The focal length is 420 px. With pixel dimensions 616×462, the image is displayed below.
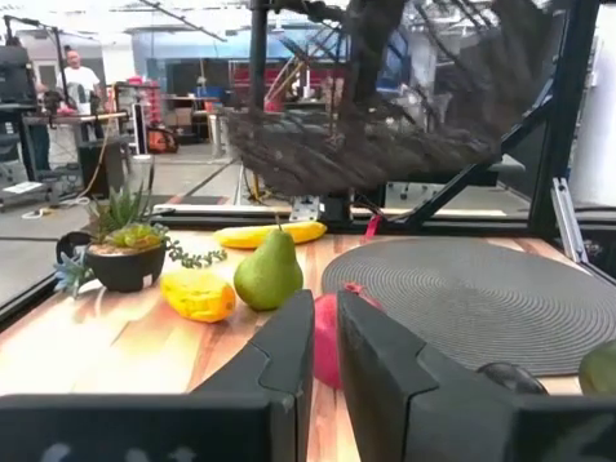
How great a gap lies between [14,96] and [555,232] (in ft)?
15.250

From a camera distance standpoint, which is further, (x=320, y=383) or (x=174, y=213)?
(x=174, y=213)

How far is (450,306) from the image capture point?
50.7 cm

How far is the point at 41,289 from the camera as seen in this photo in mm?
512

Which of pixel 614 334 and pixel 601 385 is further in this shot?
pixel 614 334

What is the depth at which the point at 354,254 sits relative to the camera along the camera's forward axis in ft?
2.217

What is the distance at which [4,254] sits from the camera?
2837 mm

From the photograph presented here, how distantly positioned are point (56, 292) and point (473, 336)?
1.685ft

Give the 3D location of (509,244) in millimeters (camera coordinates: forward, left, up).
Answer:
(727, -342, -23)

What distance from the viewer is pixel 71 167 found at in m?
4.313

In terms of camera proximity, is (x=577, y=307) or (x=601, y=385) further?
(x=577, y=307)

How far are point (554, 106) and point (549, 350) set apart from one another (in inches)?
17.40

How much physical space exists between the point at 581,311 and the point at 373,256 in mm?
280

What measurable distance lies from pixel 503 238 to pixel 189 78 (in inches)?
202.09

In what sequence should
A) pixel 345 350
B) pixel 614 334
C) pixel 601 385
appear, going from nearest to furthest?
pixel 345 350, pixel 601 385, pixel 614 334

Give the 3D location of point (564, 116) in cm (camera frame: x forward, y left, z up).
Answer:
(69.1, -41.3, 18.4)

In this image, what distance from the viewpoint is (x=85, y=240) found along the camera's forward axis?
59.7 centimetres

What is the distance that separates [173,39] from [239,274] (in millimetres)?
5384

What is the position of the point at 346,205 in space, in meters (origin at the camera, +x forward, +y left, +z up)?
(0.808, -0.073, 0.048)

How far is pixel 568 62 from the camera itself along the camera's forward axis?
26.13 inches

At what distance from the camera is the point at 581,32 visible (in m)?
0.648

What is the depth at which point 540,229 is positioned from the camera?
743mm

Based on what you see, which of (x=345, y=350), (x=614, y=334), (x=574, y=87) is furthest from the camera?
(x=574, y=87)
